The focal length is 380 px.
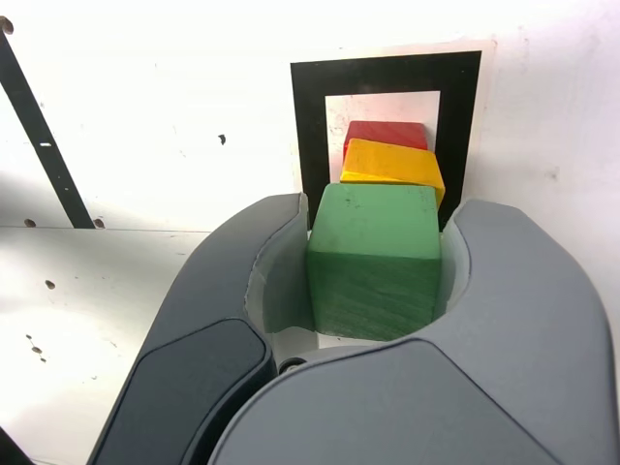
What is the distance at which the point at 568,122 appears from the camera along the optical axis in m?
0.196

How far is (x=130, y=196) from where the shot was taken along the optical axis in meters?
0.272

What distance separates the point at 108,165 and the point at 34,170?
0.064 meters

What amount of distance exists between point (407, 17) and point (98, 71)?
0.180 metres

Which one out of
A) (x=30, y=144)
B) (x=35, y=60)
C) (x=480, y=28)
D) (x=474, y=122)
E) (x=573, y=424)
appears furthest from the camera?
(x=30, y=144)

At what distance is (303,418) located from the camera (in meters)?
0.054

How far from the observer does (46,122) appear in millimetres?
250

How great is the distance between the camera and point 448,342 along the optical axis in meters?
0.062

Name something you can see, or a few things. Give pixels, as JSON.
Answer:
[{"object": "green cube", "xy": [376, 256]}]

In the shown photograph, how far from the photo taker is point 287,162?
0.776ft

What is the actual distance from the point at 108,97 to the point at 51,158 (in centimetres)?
7.4

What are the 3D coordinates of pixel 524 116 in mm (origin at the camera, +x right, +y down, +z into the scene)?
(115, -62, 198)

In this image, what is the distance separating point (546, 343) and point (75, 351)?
450 millimetres

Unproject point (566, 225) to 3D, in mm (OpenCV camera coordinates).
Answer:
(157, -5, 227)

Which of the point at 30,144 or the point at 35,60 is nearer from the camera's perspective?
the point at 35,60

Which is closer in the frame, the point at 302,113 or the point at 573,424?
the point at 573,424

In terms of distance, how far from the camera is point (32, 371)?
1.425 ft

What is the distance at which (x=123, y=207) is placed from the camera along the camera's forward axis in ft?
0.914
